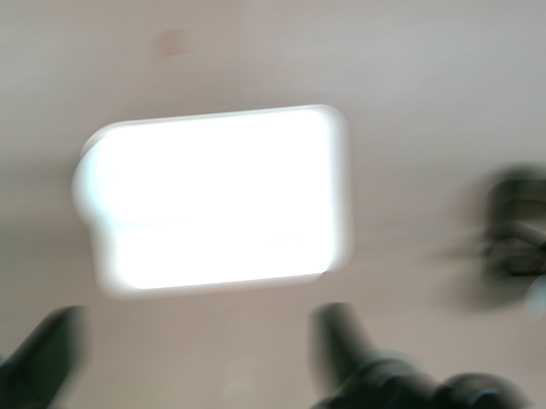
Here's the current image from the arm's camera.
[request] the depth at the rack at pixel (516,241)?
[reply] 50.1 cm
